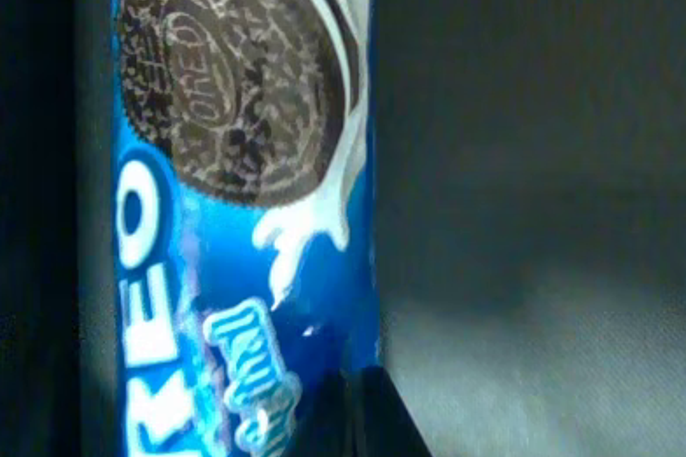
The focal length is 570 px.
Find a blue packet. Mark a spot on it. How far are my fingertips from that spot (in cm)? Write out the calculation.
Where the fingertips would meet: pixel (345, 413), depth ≈ 9.5 cm
Blue packet: pixel (240, 4), depth ≈ 8.0 cm
Ahead = object depth - fingertip depth = 8.0 - 9.5 = -1.5 cm
Right of the fingertips ≈ -1.5 cm
Down from the fingertips ≈ -6.3 cm
Total distance = √(ahead² + right² + down²) = √((-1.5)² + (-1.5)² + (-6.3)²) = 6.6 cm
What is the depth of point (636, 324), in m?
0.121
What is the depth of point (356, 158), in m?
0.089
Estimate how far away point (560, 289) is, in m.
0.122
